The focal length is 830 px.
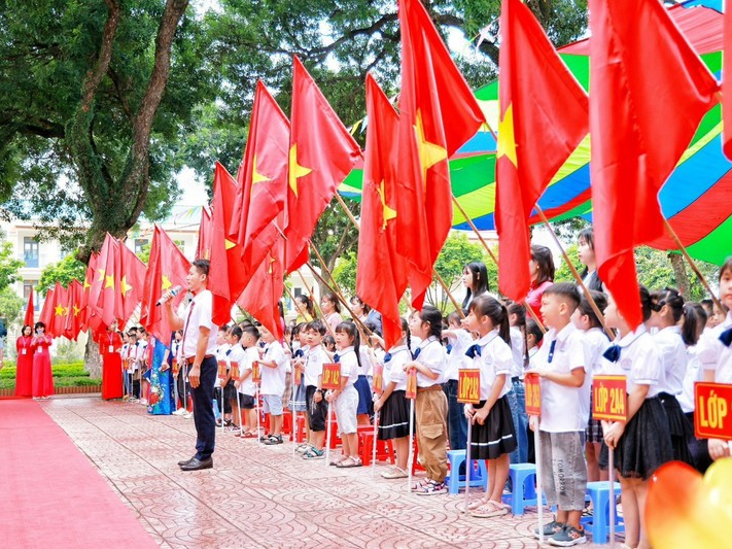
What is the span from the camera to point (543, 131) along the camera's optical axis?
5.24m

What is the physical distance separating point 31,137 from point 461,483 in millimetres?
20049

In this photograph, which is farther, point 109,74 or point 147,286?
point 109,74

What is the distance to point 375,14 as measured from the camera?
16515mm

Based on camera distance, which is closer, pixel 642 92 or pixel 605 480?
pixel 642 92

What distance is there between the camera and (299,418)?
10.4m

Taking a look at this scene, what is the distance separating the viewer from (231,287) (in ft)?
30.2

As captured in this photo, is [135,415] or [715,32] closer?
[715,32]

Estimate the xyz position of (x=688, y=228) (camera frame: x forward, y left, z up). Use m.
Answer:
(8.43, -3.27, 0.47)

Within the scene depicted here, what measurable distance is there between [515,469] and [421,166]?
231cm

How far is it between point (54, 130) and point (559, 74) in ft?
62.6

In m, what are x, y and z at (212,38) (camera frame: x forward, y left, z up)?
(18.58, 3.42, 5.26)

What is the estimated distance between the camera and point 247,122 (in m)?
18.8

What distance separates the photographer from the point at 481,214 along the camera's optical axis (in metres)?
11.1

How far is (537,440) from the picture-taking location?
491 centimetres

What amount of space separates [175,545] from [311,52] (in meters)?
14.2

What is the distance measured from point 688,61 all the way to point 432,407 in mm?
3560

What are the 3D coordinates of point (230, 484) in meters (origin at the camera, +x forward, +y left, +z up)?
(7.05, 1.15, -1.78)

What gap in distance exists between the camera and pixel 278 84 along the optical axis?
17823 millimetres

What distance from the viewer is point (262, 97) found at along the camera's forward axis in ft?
29.8

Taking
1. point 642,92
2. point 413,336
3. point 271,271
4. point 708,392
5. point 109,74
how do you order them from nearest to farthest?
point 708,392, point 642,92, point 413,336, point 271,271, point 109,74

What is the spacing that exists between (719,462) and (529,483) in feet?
16.8

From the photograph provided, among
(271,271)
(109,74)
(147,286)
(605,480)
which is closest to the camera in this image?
(605,480)
